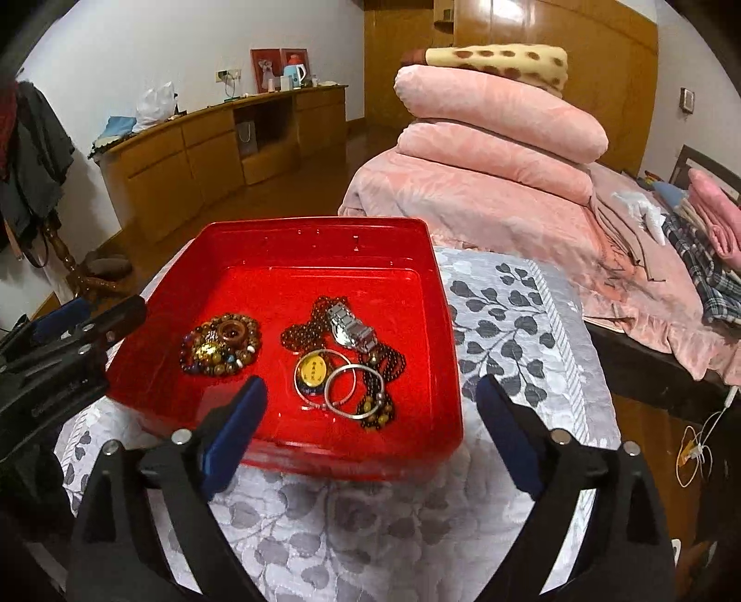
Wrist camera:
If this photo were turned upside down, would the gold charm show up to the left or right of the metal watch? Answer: right
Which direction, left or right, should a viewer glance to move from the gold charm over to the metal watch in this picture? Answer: right
